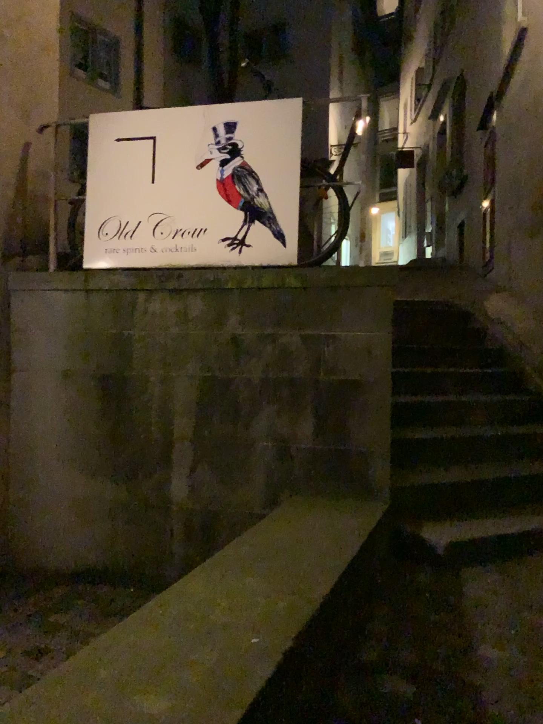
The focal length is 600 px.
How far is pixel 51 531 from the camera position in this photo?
3443 millimetres

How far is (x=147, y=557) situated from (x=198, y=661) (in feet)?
6.58

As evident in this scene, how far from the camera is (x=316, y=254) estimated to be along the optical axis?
10.8 feet

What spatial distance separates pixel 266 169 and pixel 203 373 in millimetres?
1151

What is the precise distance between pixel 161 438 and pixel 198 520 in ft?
1.60

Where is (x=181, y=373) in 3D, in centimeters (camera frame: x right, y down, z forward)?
(-49, 10, 326)

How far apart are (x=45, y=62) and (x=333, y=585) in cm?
343

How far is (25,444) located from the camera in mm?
3482

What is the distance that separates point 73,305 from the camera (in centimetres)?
341

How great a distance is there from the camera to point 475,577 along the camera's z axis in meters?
2.66

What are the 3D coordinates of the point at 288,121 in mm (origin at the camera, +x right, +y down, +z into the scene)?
(97, -1248, 3215)

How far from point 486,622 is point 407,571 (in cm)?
46

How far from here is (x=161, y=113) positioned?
341cm

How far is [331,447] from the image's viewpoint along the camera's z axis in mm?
3068

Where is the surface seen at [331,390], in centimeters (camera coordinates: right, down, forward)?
(31, 19, 307)

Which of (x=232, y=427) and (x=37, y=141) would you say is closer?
(x=232, y=427)

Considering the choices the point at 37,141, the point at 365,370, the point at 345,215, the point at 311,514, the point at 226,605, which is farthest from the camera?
the point at 37,141

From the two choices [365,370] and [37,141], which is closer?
[365,370]

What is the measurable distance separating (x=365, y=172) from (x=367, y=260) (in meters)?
0.47

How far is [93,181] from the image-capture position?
348 cm

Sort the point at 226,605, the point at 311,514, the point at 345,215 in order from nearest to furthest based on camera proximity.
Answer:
1. the point at 226,605
2. the point at 311,514
3. the point at 345,215

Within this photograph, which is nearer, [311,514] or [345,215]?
[311,514]

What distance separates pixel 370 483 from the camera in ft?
9.88
